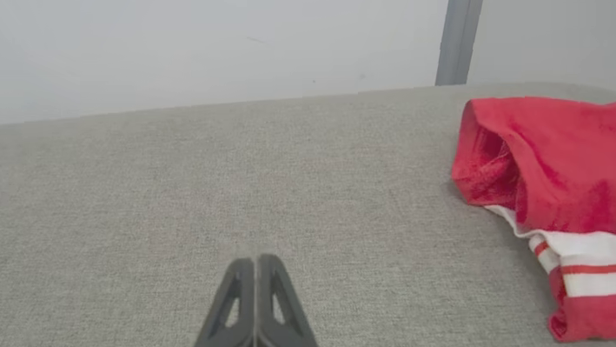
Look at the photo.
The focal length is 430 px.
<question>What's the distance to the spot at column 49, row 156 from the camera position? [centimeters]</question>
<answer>34.1 centimetres</answer>
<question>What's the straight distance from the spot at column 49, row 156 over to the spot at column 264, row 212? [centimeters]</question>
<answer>21.4 centimetres</answer>
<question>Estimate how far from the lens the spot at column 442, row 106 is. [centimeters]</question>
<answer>40.8 centimetres</answer>
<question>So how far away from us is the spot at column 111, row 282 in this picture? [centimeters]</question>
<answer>21.7 centimetres</answer>
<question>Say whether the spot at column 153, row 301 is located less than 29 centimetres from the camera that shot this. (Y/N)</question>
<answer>Y</answer>
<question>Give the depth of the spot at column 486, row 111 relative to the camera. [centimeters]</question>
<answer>30.1 centimetres</answer>
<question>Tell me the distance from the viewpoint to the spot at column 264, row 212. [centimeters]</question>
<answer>26.5 centimetres</answer>
